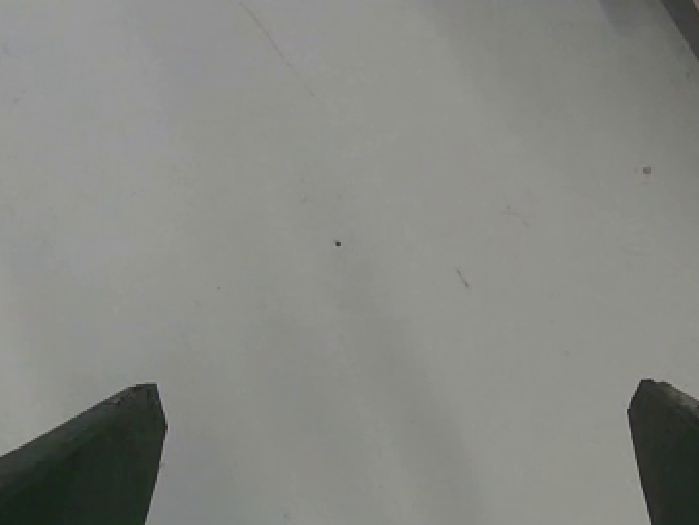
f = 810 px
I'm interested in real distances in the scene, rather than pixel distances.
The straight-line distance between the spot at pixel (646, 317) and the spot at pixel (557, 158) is 8.6cm.
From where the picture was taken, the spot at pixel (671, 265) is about 36.5cm away.
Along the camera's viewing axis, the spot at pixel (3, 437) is 34.9cm out.
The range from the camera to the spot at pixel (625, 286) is 36.3cm.
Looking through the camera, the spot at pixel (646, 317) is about 35.8cm away.
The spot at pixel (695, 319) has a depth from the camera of 35.7cm.
